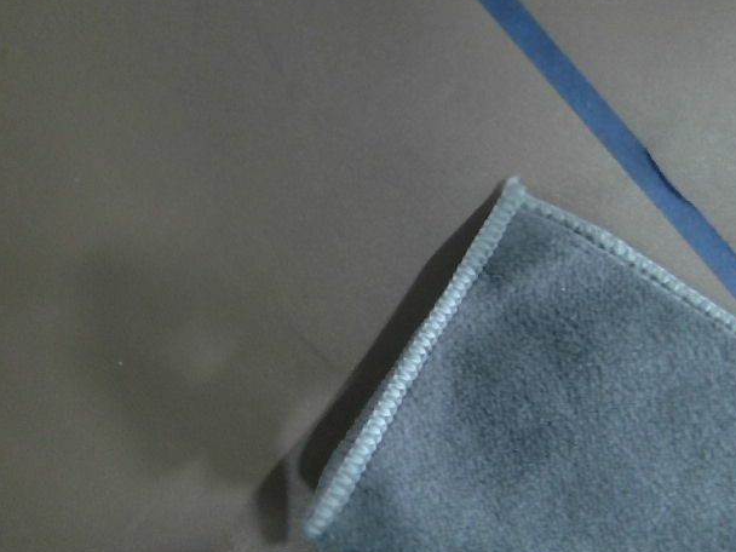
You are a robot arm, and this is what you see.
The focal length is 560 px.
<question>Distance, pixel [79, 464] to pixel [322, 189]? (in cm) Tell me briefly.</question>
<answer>A string stretched from pixel [79, 464] to pixel [322, 189] would measure 10.6 centimeters.</answer>
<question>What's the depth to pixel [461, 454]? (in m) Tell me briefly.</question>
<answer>The camera sees pixel [461, 454] at a depth of 0.171 meters.</answer>
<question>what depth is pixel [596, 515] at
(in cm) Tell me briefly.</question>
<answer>Seen from the camera, pixel [596, 515] lies at a depth of 17.7 centimeters.</answer>
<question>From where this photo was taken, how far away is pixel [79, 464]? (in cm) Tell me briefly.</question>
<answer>The depth of pixel [79, 464] is 16.1 centimeters.</answer>
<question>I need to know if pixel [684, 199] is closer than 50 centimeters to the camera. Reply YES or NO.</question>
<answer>YES</answer>
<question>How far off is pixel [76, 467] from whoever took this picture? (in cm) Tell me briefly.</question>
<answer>The camera sees pixel [76, 467] at a depth of 16.1 centimeters.</answer>
